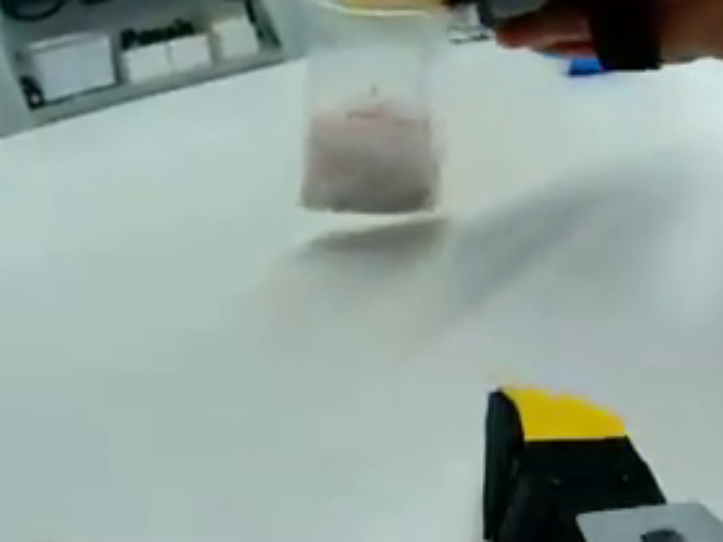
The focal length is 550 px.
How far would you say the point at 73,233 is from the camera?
38.1 cm

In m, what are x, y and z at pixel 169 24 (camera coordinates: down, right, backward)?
(-1.255, -0.949, -2.450)

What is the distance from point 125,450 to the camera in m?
0.17

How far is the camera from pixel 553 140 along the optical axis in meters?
0.42

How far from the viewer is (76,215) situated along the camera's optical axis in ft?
1.39

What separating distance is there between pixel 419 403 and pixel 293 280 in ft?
0.38

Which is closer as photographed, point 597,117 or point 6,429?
point 6,429

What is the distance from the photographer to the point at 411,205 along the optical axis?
0.27 metres

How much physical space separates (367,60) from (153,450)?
0.18m

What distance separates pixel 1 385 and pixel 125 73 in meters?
2.37

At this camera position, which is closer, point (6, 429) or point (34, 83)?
point (6, 429)

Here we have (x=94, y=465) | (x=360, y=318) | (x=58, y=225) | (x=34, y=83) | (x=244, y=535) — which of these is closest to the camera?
(x=244, y=535)

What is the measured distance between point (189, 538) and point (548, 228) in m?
0.23

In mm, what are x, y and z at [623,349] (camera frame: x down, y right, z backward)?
(33, 99, -187)

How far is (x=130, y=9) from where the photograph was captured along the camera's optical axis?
2.29 meters

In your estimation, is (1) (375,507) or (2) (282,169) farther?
(2) (282,169)

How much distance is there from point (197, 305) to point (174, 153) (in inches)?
15.43

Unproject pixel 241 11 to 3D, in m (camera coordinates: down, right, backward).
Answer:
(-1.364, -0.593, -2.597)

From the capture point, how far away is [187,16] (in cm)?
251.2

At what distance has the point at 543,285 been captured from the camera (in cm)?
23.8

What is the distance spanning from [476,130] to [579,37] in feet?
0.78

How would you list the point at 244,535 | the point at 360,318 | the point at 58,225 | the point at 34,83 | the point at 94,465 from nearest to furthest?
the point at 244,535
the point at 94,465
the point at 360,318
the point at 58,225
the point at 34,83

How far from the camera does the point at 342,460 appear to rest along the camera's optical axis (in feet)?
0.53
